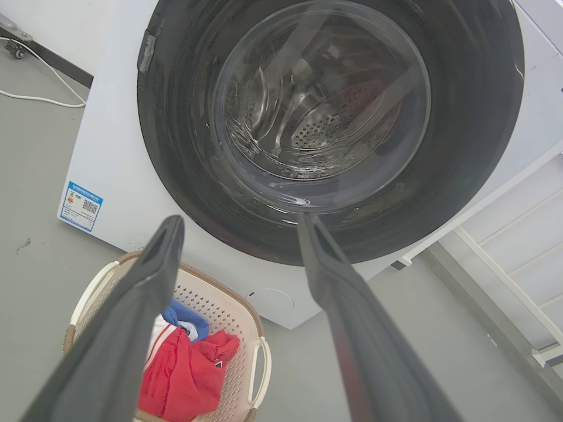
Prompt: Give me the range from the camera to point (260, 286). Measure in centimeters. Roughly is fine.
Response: 65 cm.

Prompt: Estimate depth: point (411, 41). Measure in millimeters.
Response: 344 mm.

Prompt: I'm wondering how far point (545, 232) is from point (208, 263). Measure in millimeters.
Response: 1888 mm.

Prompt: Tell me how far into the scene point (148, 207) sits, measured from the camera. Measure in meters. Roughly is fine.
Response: 0.52 m.

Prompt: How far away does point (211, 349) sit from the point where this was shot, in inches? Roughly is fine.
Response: 20 in.

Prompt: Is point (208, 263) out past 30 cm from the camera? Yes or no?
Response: Yes.

